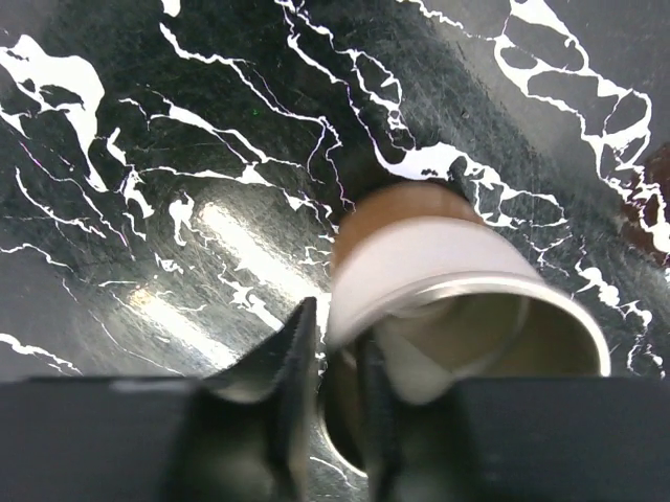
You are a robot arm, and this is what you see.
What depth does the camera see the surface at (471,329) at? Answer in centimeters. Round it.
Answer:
16
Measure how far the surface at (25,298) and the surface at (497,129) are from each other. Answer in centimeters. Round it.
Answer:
22
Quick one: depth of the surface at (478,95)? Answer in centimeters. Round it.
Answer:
15
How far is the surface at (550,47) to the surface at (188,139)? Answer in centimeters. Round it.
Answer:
14
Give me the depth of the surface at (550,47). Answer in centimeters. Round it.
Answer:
15
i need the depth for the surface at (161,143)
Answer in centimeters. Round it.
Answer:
16
